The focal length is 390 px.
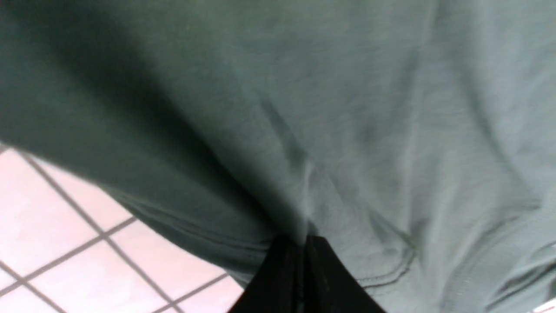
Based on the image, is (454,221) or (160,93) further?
(454,221)

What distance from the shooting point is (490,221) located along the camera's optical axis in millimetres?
207

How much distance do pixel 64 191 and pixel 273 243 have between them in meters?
0.091

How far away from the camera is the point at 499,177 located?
0.192 m

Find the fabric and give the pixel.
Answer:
(347, 108)

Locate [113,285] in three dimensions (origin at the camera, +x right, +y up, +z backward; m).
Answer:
(-0.076, -0.054, -0.175)

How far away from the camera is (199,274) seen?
0.182m

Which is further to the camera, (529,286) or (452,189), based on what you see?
(529,286)

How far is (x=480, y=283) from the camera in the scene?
0.751ft

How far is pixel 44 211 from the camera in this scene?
152 mm

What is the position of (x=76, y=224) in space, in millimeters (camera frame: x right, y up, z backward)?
(-83, -24, -157)

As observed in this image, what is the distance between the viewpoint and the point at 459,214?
20.0cm

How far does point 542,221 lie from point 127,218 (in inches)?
8.12

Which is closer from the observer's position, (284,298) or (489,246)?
(284,298)

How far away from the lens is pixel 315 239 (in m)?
0.111

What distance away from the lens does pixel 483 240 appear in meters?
0.213

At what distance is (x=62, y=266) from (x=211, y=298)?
0.066 m

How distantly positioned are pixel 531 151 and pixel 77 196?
199 millimetres
